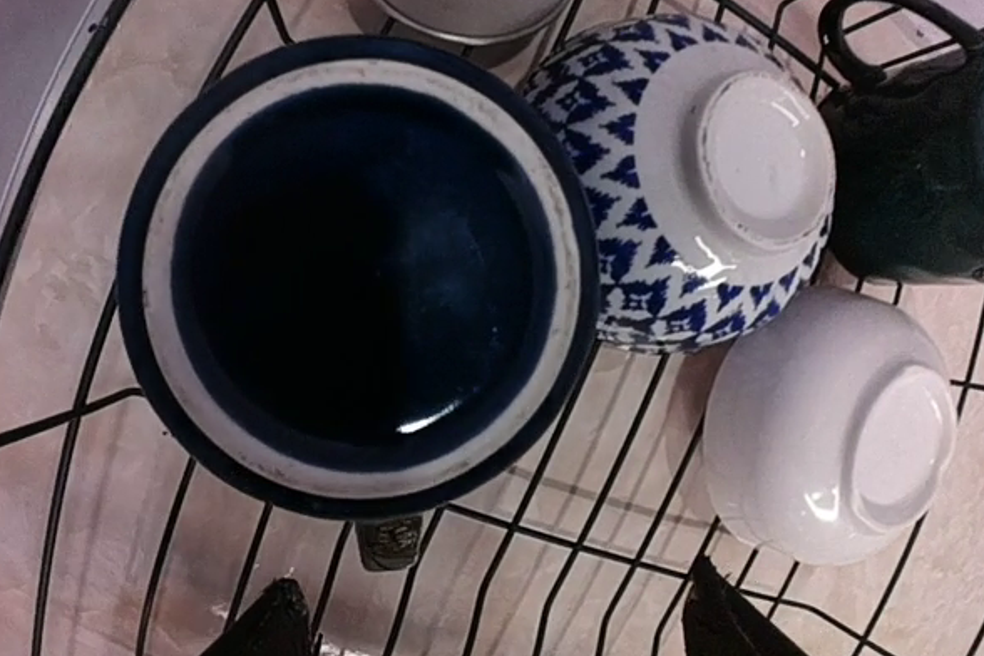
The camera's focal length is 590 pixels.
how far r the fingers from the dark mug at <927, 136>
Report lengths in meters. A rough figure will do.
Approximately 0.18m

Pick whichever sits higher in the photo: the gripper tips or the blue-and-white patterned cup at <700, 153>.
The blue-and-white patterned cup at <700, 153>

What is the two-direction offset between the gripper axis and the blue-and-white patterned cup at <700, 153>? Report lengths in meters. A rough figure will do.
0.05m right and 0.06m up

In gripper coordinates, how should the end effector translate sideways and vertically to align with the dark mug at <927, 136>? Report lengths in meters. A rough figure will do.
0.14m right and 0.07m up

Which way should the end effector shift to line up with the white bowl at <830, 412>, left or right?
Right

